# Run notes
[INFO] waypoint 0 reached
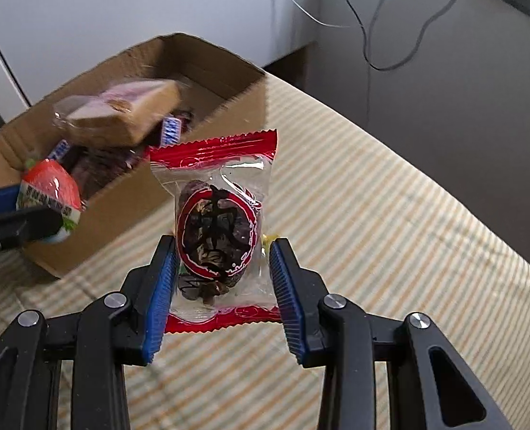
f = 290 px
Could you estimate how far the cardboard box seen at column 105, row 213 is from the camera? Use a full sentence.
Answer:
In this image, the depth of the cardboard box seen at column 105, row 213 is roughly 18.7 cm.
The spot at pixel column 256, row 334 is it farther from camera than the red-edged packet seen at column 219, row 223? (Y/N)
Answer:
Y
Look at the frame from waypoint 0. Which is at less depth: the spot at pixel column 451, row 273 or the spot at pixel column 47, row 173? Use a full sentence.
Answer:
Between the spot at pixel column 47, row 173 and the spot at pixel column 451, row 273, the nearer to the camera turns out to be the spot at pixel column 47, row 173.
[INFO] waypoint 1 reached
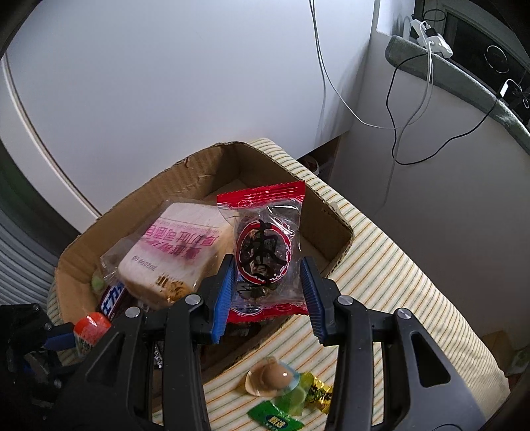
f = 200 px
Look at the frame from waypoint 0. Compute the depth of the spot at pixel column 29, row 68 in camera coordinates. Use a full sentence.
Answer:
The spot at pixel column 29, row 68 appears at a camera distance of 23.7 cm.
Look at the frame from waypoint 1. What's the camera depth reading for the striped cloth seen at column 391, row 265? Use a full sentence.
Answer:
The camera depth at the striped cloth seen at column 391, row 265 is 18.7 cm.
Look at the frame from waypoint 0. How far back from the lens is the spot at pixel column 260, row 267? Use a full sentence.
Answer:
The spot at pixel column 260, row 267 appears at a camera distance of 11.1 cm.
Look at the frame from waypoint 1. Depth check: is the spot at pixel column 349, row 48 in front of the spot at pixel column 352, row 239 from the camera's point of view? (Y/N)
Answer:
N
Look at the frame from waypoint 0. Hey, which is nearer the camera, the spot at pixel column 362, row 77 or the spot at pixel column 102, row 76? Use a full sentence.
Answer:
Between the spot at pixel column 362, row 77 and the spot at pixel column 102, row 76, the one more in the foreground is the spot at pixel column 102, row 76.
